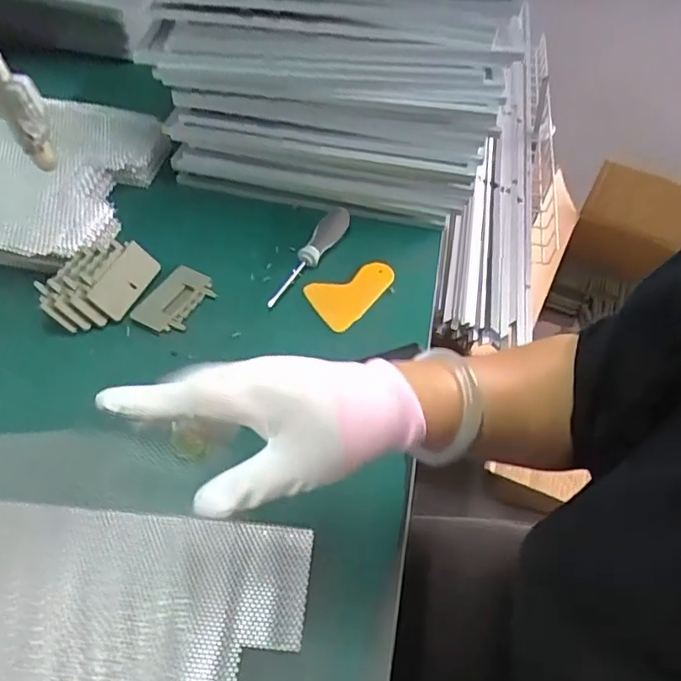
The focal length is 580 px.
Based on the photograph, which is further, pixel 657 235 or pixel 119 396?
pixel 657 235

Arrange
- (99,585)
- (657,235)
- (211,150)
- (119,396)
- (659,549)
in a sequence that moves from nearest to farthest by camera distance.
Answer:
(659,549)
(119,396)
(99,585)
(211,150)
(657,235)

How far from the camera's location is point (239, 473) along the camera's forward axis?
32.3 cm

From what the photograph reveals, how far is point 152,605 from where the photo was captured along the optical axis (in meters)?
0.44

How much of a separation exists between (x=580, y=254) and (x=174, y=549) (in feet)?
3.47

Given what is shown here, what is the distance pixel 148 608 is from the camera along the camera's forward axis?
434 millimetres

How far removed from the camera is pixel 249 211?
736 mm

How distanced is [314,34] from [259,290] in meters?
0.26

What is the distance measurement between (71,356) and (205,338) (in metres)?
0.13

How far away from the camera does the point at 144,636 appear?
1.389ft

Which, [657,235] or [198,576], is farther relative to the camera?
[657,235]

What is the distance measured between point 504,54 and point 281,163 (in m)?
0.26

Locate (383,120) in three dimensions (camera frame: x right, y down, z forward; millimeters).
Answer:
(43, -225, 594)

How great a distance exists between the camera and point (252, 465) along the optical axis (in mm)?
325

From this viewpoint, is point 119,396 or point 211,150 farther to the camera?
point 211,150

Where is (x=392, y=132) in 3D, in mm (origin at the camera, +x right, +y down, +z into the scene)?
(54, -217, 608)

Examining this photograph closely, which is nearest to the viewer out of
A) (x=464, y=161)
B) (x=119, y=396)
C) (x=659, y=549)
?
(x=659, y=549)

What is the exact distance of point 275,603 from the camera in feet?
1.41

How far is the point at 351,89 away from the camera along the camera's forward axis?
22.62 inches

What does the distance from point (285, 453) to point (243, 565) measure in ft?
0.56

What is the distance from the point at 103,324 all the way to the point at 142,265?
77mm

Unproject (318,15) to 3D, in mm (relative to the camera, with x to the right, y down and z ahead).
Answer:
(-21, -309, 553)

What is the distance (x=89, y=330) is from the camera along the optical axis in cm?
58.0
